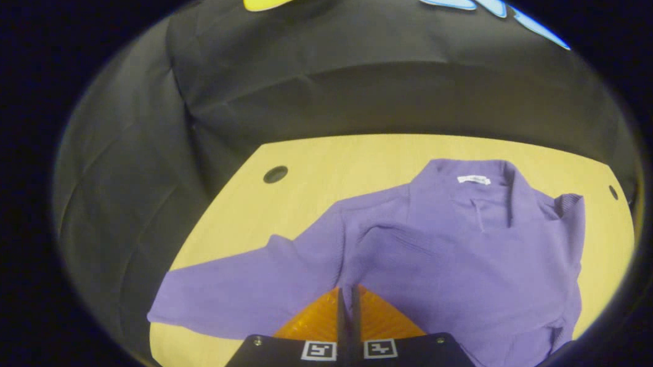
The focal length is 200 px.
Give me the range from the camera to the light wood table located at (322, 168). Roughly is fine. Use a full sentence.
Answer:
Along the camera's viewing axis, the light wood table located at (322, 168) is 37 centimeters out.
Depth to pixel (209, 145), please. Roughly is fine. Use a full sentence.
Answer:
Pixel (209, 145) appears at a camera distance of 66 centimeters.
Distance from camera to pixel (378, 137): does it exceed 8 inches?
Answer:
Yes
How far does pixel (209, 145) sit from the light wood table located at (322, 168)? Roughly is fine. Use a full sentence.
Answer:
Going straight from the light wood table located at (322, 168) to pixel (209, 145) covers 55 centimeters.
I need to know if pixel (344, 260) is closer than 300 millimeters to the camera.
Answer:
Yes
